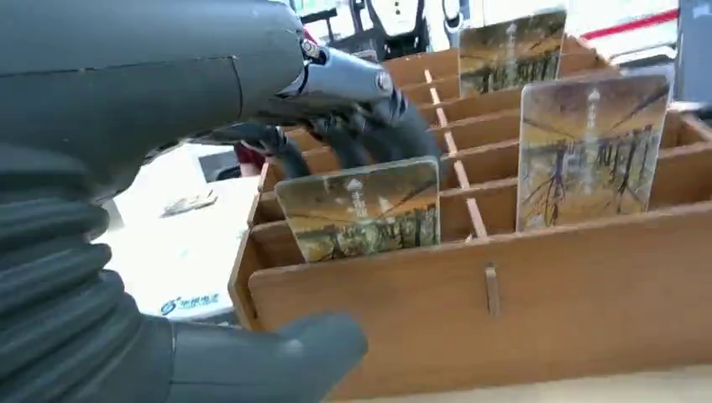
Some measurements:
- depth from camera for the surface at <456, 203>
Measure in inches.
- about 5.8 inches
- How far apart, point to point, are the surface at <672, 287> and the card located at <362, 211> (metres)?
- about 0.114 metres
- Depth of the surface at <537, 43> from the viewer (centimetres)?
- about 18.0 centimetres
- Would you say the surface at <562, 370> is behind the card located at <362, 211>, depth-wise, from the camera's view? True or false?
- true
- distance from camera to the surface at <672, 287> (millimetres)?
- about 127 millimetres
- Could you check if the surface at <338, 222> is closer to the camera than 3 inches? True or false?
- false
